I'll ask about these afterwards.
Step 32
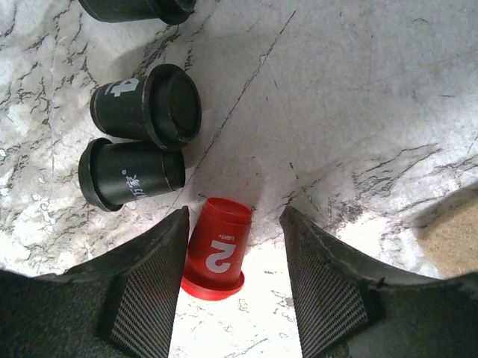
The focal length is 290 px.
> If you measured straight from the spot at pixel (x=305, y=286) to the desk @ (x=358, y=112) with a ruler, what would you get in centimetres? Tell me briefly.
Close to 8.1 centimetres.
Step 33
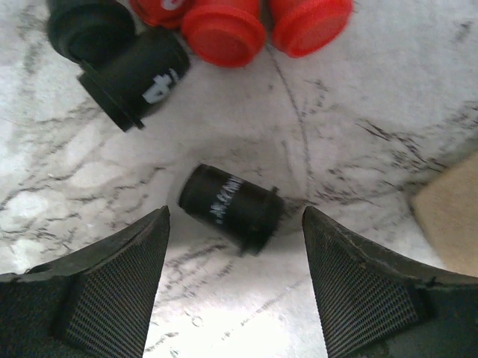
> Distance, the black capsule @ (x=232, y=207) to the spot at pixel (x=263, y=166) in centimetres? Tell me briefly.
Estimated: 3.7 centimetres.
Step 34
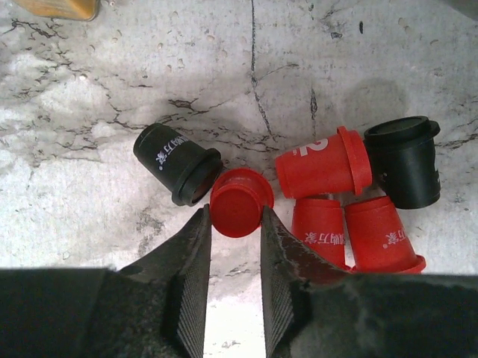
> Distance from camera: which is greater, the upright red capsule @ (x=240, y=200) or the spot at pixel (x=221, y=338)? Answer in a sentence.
That's the spot at pixel (x=221, y=338).
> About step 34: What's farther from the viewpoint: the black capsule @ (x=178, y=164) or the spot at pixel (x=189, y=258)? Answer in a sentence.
The black capsule @ (x=178, y=164) is deeper.
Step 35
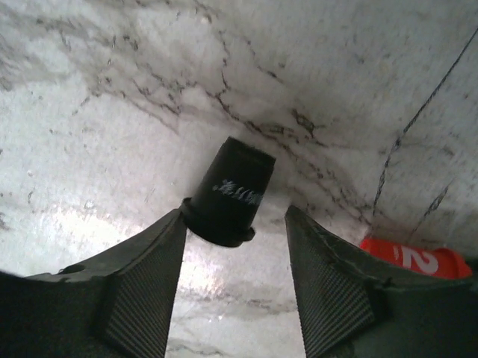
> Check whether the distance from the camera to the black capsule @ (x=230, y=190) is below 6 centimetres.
No
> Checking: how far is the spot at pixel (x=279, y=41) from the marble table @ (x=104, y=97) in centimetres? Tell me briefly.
Somewhere around 8.7 centimetres.
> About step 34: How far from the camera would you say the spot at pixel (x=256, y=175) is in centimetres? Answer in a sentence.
I'd estimate 15.5 centimetres.
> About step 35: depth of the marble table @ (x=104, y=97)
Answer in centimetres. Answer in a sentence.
The marble table @ (x=104, y=97) sits about 14.2 centimetres away.
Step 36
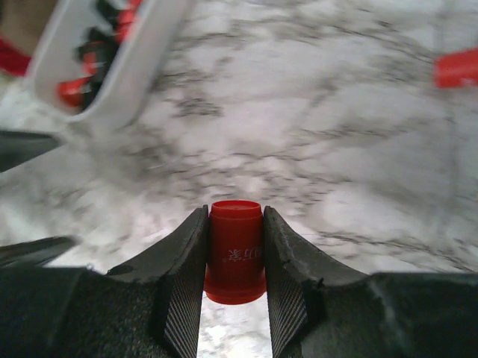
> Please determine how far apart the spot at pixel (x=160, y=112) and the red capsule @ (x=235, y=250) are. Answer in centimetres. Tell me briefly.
approx 28.0 centimetres
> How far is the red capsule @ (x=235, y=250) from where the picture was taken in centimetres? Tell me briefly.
Somewhere near 12.5 centimetres.
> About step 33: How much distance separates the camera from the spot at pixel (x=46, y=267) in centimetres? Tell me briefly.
Approximately 7.5 centimetres.
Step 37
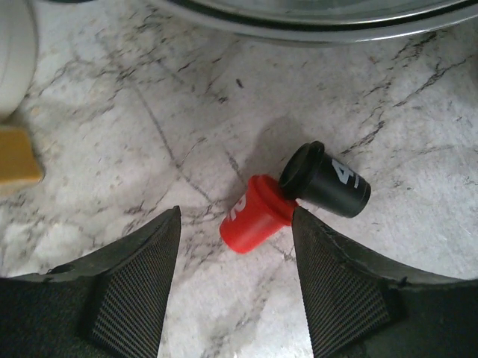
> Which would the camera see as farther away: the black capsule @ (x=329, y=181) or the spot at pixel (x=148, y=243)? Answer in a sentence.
The black capsule @ (x=329, y=181) sits farther back.
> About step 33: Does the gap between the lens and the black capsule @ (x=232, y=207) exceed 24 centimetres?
No
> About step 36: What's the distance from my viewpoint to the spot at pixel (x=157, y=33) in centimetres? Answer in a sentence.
It's about 34.2 centimetres away.
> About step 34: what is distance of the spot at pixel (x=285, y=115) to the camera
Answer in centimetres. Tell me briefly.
Maybe 17.2 centimetres.
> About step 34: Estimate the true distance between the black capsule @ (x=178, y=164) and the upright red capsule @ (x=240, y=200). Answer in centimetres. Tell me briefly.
Estimated: 3.8 centimetres.
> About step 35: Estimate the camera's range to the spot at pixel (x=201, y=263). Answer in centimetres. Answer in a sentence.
Its depth is about 16.8 centimetres.
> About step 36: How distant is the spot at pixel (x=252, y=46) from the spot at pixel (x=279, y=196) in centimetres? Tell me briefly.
17.4 centimetres or so.
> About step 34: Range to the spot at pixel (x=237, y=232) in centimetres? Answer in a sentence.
The camera is 13.7 centimetres from the spot at pixel (x=237, y=232).
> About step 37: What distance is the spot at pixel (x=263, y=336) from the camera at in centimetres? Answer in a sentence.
The depth is 19.8 centimetres.
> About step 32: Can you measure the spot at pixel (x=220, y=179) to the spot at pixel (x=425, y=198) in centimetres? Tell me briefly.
Estimated: 10.0 centimetres.
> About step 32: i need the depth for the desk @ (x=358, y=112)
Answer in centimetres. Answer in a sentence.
It's about 13.1 centimetres away.
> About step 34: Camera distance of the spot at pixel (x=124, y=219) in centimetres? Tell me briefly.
18.4 centimetres or so.
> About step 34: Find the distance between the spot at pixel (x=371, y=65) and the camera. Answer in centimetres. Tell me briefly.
16.6 centimetres.
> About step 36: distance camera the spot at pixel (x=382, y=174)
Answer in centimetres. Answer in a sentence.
Its depth is about 24.4 centimetres.
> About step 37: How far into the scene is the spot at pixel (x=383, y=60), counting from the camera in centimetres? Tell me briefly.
Around 17.0 centimetres.
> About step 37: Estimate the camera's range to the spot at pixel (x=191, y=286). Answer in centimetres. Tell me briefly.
Approximately 20.3 centimetres.
